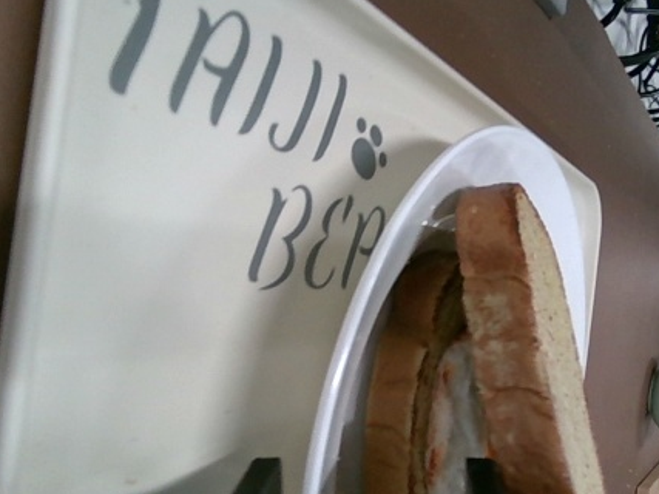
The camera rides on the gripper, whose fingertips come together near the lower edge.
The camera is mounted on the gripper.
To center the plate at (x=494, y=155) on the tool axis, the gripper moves 4.0 cm right and 9.6 cm up.
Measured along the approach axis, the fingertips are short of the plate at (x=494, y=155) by 5.2 cm.
